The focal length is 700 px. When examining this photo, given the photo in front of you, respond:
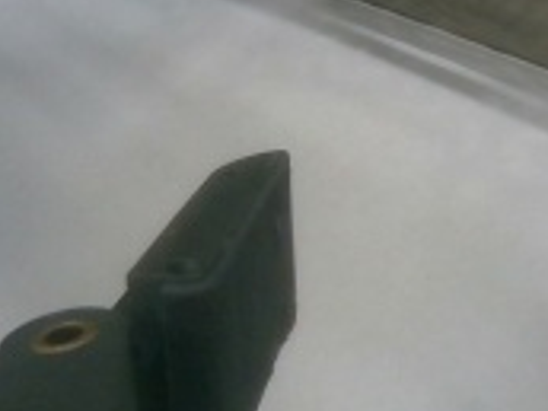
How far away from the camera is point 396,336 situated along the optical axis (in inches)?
7.69

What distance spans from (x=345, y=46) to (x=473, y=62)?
0.188ft

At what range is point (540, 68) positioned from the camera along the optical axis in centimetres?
23.3

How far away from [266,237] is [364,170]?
0.499 feet

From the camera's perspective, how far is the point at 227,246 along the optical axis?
0.258 feet

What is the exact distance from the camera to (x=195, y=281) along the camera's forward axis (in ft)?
0.238

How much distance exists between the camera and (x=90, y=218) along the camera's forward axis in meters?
0.278

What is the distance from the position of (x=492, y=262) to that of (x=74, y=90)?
0.218 meters

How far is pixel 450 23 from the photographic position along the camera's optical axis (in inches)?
10.04

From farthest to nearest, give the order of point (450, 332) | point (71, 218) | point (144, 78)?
point (144, 78) > point (71, 218) > point (450, 332)

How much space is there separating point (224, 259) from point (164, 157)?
212 mm

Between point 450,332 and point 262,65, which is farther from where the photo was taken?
point 262,65

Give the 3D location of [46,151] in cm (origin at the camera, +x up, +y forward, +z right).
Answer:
(2.4, 31.5, -9.3)

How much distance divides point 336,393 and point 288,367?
0.017 meters

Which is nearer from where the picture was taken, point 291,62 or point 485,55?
point 485,55

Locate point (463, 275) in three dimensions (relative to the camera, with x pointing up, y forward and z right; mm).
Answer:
(-21, 198, 55)

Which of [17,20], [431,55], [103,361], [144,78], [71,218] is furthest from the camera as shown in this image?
[17,20]

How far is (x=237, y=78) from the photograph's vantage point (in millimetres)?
297

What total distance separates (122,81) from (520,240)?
0.202 m

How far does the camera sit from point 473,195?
0.699 ft

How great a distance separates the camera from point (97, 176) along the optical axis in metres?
0.291

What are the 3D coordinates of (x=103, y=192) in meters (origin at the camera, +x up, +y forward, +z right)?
(0.006, 0.284, -0.063)

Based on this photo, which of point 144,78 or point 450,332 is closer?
point 450,332
